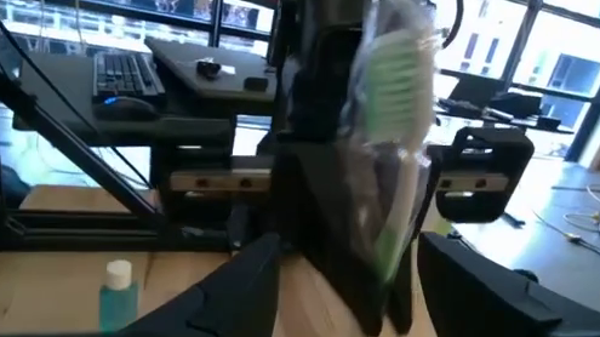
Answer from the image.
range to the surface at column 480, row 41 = 403.6 cm
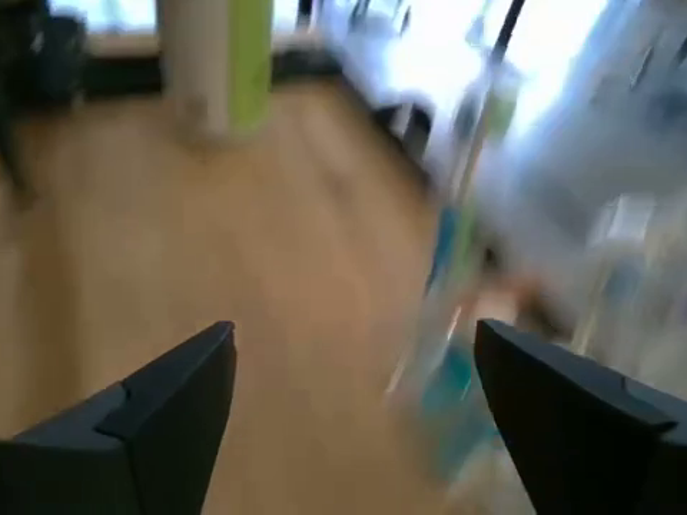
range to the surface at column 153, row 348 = 30.6 cm
